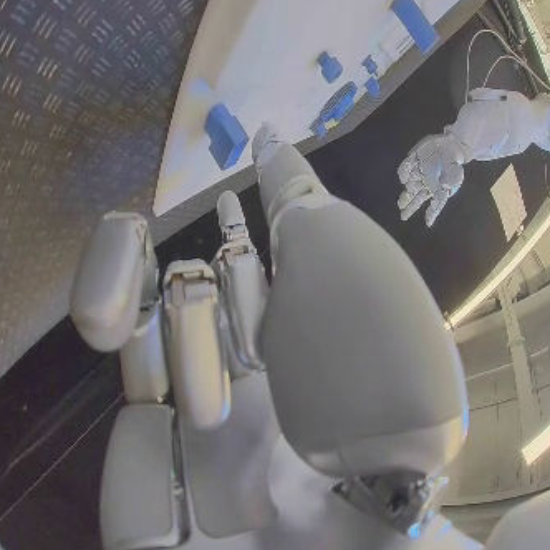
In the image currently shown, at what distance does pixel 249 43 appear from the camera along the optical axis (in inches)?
2.72

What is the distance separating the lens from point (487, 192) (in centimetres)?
80.6

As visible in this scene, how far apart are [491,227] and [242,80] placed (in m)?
1.43

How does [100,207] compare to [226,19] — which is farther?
[100,207]

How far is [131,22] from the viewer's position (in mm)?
44

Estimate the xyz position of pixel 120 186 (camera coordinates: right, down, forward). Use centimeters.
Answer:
(-9.1, -3.8, 10.8)

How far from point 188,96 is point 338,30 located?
0.296ft

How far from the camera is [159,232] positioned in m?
0.21

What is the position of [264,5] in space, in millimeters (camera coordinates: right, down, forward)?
(-6, -74, 54)

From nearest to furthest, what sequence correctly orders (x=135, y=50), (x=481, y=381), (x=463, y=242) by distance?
1. (x=135, y=50)
2. (x=463, y=242)
3. (x=481, y=381)

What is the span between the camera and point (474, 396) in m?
1.83

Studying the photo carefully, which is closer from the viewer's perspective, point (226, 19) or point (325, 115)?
point (226, 19)

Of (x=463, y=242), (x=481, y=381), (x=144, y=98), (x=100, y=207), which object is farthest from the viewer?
(x=481, y=381)

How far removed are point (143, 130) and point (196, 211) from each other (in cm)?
16.1

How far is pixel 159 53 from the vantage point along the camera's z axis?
62 millimetres

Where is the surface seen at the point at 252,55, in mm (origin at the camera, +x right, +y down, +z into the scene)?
(-11, -75, 76)

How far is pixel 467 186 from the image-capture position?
2.734 feet

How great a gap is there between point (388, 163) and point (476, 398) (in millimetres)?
2564

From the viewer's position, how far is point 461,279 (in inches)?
38.96

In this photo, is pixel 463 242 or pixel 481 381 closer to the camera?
pixel 463 242

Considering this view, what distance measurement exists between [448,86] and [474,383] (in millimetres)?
2717

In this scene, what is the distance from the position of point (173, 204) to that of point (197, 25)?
13.3cm

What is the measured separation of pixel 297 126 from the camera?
0.825ft
